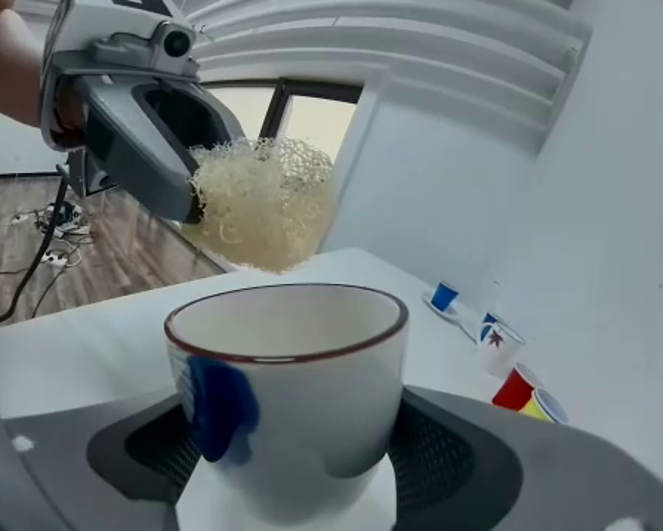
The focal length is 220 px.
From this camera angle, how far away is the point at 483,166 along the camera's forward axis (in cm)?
106.1

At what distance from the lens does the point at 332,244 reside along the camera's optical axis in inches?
58.73

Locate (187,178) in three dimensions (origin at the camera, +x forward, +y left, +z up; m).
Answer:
(0.072, 0.055, 0.035)

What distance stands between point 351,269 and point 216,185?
0.651 metres

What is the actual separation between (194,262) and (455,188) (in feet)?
6.561

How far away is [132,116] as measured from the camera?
6.2cm

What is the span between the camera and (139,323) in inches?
7.49

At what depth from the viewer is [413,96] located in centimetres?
113.8

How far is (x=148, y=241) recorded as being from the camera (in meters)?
1.688

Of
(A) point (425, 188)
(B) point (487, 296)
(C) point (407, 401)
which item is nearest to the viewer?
(C) point (407, 401)

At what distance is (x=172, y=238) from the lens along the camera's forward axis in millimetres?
1919

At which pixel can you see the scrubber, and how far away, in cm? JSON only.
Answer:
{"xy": [262, 203], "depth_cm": 7.3}

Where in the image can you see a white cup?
(287,376)

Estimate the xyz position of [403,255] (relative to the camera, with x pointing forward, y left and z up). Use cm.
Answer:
(129.5, -42.1, 6.2)

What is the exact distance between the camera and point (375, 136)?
4.173ft

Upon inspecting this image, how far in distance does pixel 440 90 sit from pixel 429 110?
5.72 inches

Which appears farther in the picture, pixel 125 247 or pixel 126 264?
pixel 125 247

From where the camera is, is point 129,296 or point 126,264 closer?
point 129,296

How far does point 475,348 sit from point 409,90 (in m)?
1.405
